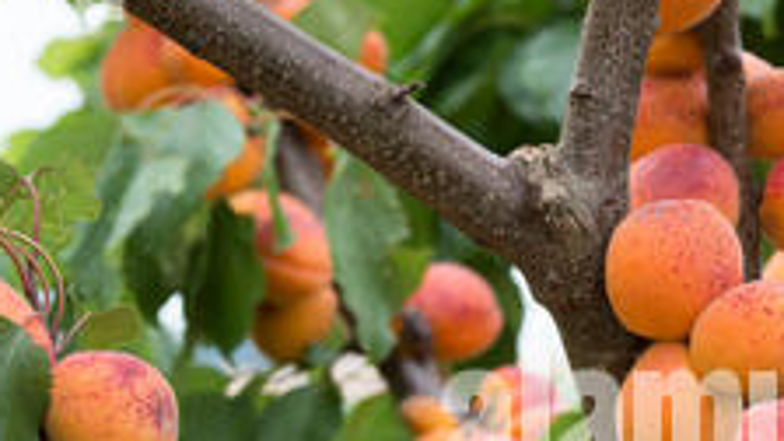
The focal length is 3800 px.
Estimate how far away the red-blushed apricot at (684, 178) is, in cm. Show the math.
Edges: (630, 170), (739, 187)
Actual size ≈ 3.9 cm
Apparent size = √((739 - 630)² + (187 - 170)²) = 110 px
Distance = focal length × actual size / apparent size = 3800 × 3.9 / 110 = 134.7 cm
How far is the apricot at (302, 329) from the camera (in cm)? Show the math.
Edges: (255, 323), (336, 322)
Actual size ≈ 4.0 cm
Apparent size = √((336 - 255)² + (323 - 322)²) = 81 px
Distance = focal length × actual size / apparent size = 3800 × 4.0 / 81 = 187.7 cm
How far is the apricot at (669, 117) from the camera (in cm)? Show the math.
Edges: (647, 77), (647, 154)
Actual size ≈ 2.9 cm
Apparent size = 154 - 77 = 77 px
Distance = focal length × actual size / apparent size = 3800 × 2.9 / 77 = 143.1 cm
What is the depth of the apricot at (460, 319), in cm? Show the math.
Edges: (430, 264), (482, 354)
Actual size ≈ 5.3 cm
Apparent size = √((482 - 430)² + (354 - 264)²) = 104 px
Distance = focal length × actual size / apparent size = 3800 × 5.3 / 104 = 193.7 cm
